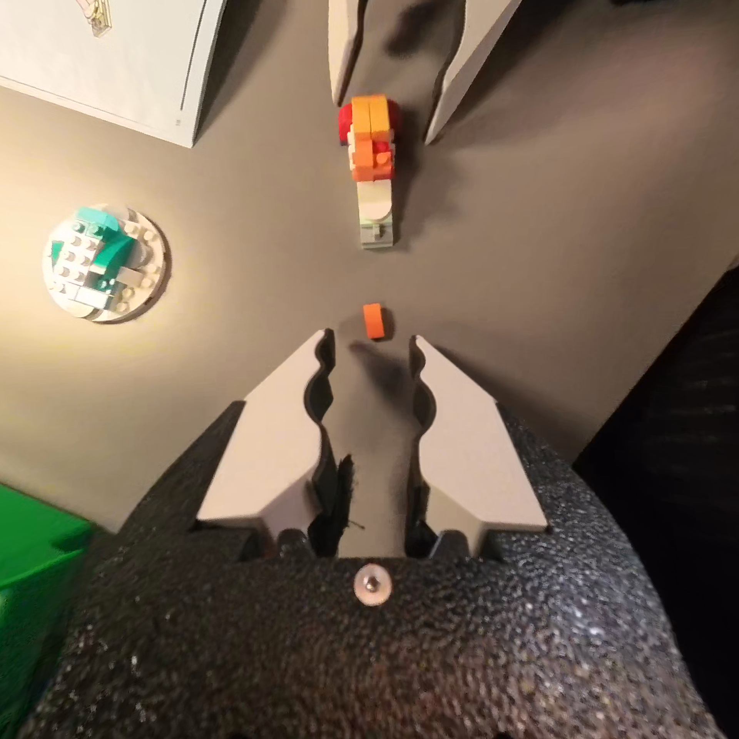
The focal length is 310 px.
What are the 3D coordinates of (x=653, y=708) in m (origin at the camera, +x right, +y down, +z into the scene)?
(0.036, 0.043, 0.039)

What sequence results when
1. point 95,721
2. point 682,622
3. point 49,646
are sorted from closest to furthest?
point 95,721
point 682,622
point 49,646

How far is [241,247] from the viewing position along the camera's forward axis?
16.7cm

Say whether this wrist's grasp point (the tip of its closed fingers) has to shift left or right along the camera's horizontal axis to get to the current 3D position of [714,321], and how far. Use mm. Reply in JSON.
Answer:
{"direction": "right", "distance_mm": 169}

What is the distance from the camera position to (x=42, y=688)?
0.149 m

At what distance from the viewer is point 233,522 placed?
0.205ft

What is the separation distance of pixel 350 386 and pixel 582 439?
4.62 inches

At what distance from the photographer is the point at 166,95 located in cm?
16.8

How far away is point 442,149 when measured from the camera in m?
0.167

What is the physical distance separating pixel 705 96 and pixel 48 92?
35.8 cm

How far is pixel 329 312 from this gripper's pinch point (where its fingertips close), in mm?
28

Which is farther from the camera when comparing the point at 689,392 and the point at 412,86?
the point at 412,86

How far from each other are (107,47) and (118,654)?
26.8 cm

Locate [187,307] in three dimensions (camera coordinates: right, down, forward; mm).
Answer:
(-97, -33, 165)

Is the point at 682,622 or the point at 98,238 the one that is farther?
the point at 98,238

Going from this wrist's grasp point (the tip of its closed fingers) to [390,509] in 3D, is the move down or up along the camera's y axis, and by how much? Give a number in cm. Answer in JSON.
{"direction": "down", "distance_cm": 8.4}

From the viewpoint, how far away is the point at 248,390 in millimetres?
160

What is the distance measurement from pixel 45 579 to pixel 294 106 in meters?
0.246

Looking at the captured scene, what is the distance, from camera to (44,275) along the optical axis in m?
0.165

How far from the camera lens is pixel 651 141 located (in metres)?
0.163

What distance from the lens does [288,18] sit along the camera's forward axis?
17.6cm

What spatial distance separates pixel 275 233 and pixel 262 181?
0.031 m

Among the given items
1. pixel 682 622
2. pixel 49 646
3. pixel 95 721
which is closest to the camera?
pixel 95 721

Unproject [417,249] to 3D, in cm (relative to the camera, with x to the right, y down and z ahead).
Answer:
(2.5, -6.3, 16.3)

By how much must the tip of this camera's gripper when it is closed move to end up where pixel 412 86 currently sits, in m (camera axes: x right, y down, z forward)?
(0.024, -0.141, 0.018)

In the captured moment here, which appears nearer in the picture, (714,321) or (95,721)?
(95,721)

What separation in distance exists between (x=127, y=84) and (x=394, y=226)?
0.166m
